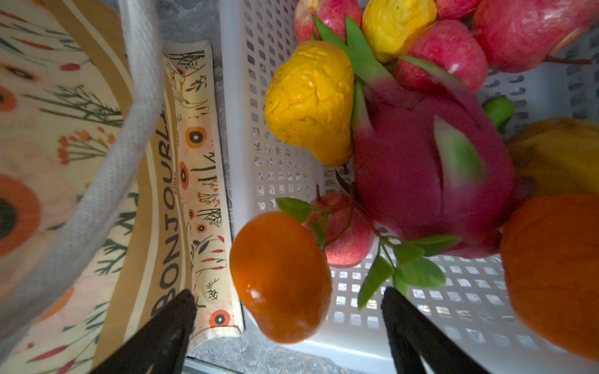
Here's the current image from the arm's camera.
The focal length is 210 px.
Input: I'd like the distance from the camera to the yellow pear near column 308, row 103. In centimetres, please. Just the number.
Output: 12.5
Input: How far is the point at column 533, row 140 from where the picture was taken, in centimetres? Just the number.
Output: 13.3
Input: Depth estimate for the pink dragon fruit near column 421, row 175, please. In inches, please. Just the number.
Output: 4.5
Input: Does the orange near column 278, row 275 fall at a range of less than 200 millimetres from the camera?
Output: Yes.
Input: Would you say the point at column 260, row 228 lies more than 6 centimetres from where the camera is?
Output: Yes.
